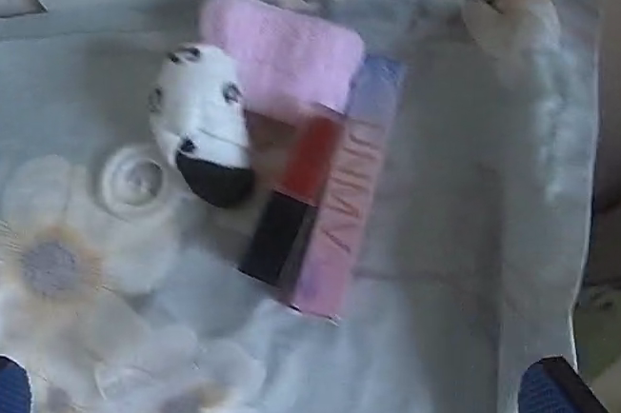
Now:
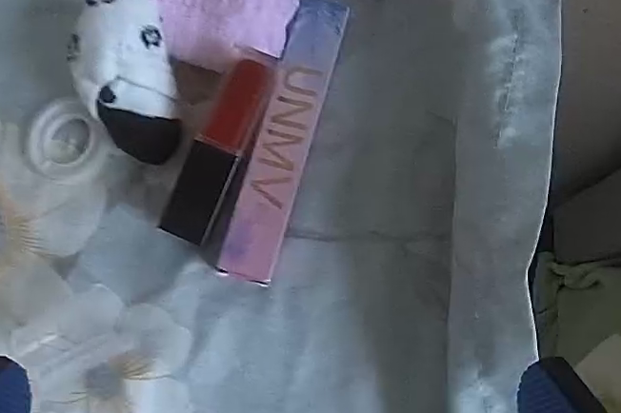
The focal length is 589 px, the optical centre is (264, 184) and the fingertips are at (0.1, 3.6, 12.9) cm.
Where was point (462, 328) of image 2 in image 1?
[511, 360]
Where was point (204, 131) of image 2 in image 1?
[281, 182]
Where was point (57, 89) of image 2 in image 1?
[129, 134]
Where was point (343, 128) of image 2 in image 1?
[402, 177]
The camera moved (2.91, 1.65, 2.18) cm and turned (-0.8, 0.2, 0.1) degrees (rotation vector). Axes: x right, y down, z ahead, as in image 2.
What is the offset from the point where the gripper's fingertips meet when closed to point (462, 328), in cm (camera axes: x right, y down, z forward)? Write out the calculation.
Same point in image 1: (511, 360)
Lens distortion: too large to triangulate
Depth by eye ~ 20.2 cm
Right of the camera ~ 7.2 cm
Down from the camera ~ 5.3 cm
From the fingertips = (right, down, depth) - fingertips = (7.2, 5.3, 20.2) - (0.1, 3.6, 12.9) = (7.1, 1.7, 7.3) cm
Between the fingers? no
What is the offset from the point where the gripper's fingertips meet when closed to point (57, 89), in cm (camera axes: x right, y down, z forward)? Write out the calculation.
Same point in image 1: (129, 134)
Lens distortion: too large to triangulate
Depth by eye ~ 27.4 cm
Right of the camera ~ -10.2 cm
Down from the camera ~ -4.6 cm
From the fingertips = (right, down, depth) - fingertips = (-10.2, -4.6, 27.4) - (0.1, 3.6, 12.9) = (-10.3, -8.2, 14.5) cm
Between the fingers? no
